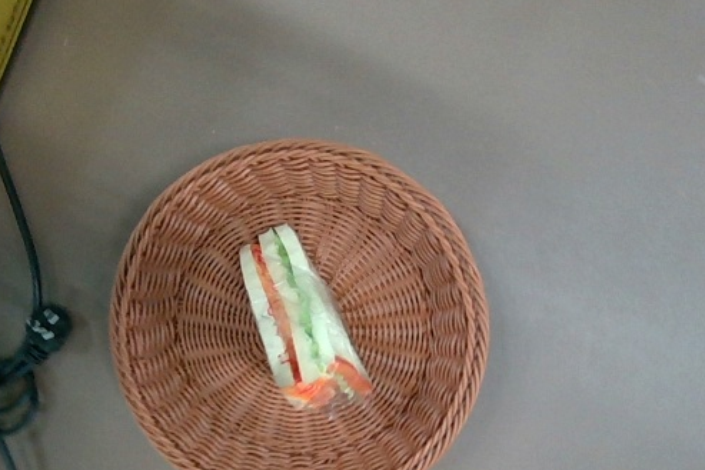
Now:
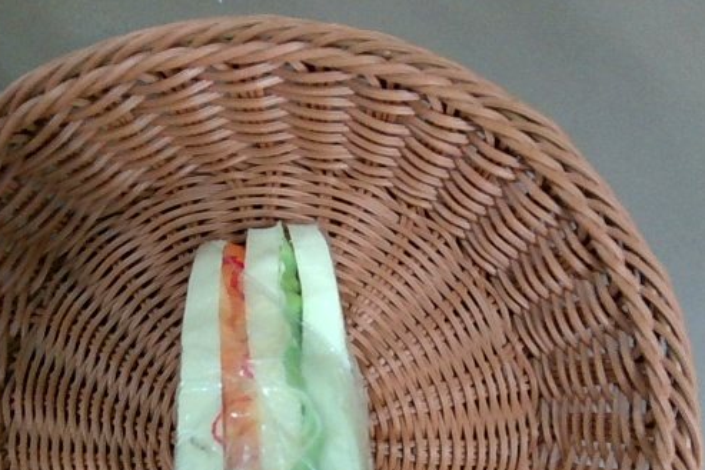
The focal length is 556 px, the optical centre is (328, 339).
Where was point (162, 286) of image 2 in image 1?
[230, 273]
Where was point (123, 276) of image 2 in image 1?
[211, 274]
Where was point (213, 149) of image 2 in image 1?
[233, 204]
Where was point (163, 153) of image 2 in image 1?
[212, 214]
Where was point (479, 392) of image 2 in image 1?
[387, 276]
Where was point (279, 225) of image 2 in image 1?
[271, 229]
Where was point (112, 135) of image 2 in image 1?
[189, 215]
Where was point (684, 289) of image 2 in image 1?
[481, 192]
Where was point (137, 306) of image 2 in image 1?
[222, 285]
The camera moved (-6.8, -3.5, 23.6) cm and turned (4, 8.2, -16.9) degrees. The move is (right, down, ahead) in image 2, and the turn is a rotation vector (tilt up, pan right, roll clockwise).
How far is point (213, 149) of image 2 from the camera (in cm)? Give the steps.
Same point in image 1: (233, 204)
Lens distortion: small
Corrected for the turn = (233, 204) rotated by (-4, -8.2, 16.9) degrees = (191, 207)
Parallax in y = 207 - 149 = 58 px
Pixels from centre = 207 - 339 = -132 px
Depth = (focal length * move down - pixels from centre * move ahead) / parallax = (556 * (-3.5) - (-132) * 23.6) / 58 = (-1946 - (-3115.2)) / 58 = 1169.2 / 58 = 20.2 cm
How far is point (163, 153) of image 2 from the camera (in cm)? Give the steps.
Same point in image 1: (212, 214)
Lens distortion: small
Corrected for the turn = (212, 214) rotated by (-4, -8.2, 16.9) degrees = (167, 209)
Parallax in y = 209 - 153 = 56 px
Pixels from centre = 209 - 339 = -130 px
Depth = (focal length * move down - pixels from centre * move ahead) / parallax = (556 * (-3.5) - (-130) * 23.6) / 56 = (-1946 - (-3068)) / 56 = 1122 / 56 = 20.0 cm
